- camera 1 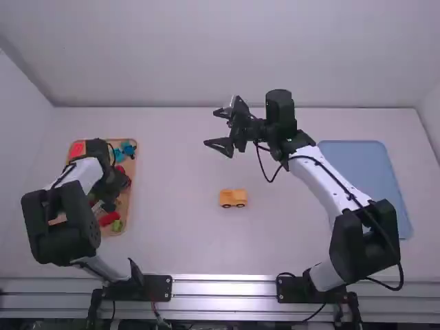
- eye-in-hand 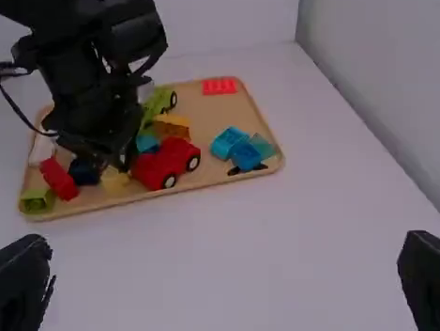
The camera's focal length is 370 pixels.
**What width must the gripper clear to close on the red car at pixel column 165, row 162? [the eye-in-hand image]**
about 52 millimetres

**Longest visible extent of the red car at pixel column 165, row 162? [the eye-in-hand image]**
about 93 millimetres

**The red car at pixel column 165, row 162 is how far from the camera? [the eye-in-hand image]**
about 520 millimetres

